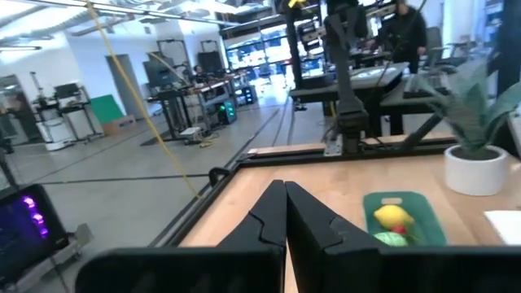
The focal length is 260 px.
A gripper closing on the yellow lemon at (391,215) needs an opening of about 49 millimetres.
